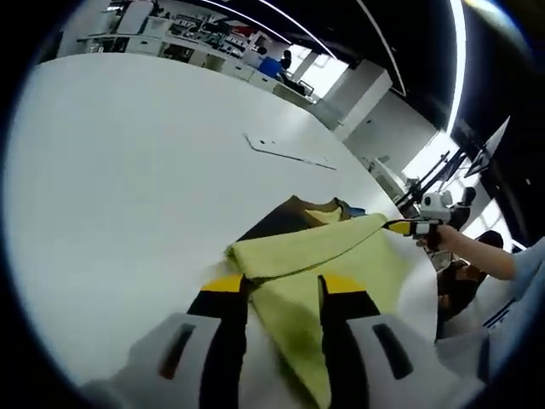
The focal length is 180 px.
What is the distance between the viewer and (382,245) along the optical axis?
311 millimetres

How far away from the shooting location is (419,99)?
2.932 meters

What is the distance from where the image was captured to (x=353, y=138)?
14.942 feet

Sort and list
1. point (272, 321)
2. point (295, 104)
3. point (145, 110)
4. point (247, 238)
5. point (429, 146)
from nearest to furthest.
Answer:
point (272, 321) < point (247, 238) < point (145, 110) < point (295, 104) < point (429, 146)

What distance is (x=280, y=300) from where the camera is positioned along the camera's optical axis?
13.1cm

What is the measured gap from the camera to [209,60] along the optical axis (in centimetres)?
175.2

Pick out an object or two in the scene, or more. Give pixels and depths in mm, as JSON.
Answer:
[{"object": "white table", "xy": [128, 187], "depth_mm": 117}, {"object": "garment", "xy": [319, 256], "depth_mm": 187}, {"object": "template marking", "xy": [285, 153], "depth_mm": 343}]

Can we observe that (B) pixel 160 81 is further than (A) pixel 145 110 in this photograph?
Yes

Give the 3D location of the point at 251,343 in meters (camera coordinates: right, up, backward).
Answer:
(-0.021, -0.103, -0.098)

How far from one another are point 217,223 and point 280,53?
6885 millimetres

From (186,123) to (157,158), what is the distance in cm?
10.1

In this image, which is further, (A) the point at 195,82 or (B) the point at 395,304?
(A) the point at 195,82

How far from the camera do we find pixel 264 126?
387 millimetres

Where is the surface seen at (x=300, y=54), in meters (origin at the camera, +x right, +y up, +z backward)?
(0.701, 5.268, -4.864)

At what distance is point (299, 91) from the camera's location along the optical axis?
93.52 inches

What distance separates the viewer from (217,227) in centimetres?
15.4

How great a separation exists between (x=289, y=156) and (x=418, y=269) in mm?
496
